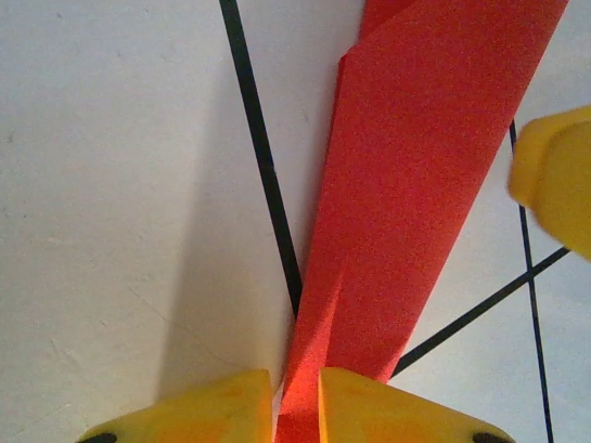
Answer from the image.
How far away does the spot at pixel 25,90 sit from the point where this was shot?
3 in
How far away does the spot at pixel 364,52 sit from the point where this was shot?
4 in
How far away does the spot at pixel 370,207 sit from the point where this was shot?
4 in
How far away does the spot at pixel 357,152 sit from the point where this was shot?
4 in
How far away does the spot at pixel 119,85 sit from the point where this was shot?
3 in
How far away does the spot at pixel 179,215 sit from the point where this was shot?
3 in
